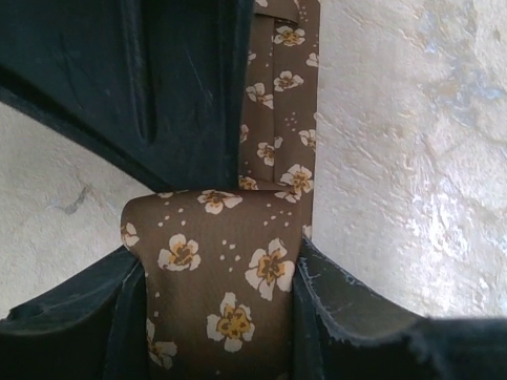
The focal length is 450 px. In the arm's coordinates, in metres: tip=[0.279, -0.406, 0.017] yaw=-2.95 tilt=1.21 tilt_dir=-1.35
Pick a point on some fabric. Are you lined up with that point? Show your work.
Fabric: pixel (214, 240)
Spot straight below the gripper: (226, 222)
Offset right in the picture ≈ 0.003 m
Offset up in the picture ≈ -0.013 m
Picture right, in the arm's axes = (cos(yaw), sin(yaw)) = (cos(-2.95), sin(-2.95)) = (-0.982, -0.190)
Picture up, in the arm's axes = (-sin(yaw), cos(yaw)) = (0.190, -0.982)
Move = offset right × picture right + offset up × picture up = 0.003 × (-0.982, -0.190) + (-0.013) × (0.190, -0.982) = (-0.005, 0.012) m
Goal = tip + move = (0.279, -0.406) + (-0.005, 0.012) = (0.274, -0.394) m
Distance to move = √((-0.005)² + 0.012²) = 0.013 m
Lined up (within 0.02 m)? 0.013 < 0.02, so yes
